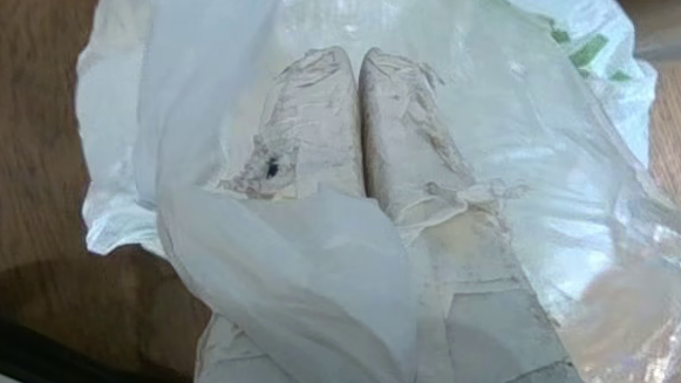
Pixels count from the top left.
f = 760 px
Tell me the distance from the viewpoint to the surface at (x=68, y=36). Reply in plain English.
Measured from the camera, the surface at (x=68, y=36) is 71.4 cm away.

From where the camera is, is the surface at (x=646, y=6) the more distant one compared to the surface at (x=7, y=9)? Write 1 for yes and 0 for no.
0

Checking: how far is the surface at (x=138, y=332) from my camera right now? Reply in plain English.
Relative to the camera, the surface at (x=138, y=332) sits at a depth of 76.4 cm.

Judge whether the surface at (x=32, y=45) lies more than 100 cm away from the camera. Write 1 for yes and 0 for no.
0

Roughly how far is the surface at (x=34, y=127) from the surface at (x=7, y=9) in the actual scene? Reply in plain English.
The surface at (x=34, y=127) and the surface at (x=7, y=9) sit about 11.8 cm from each other.

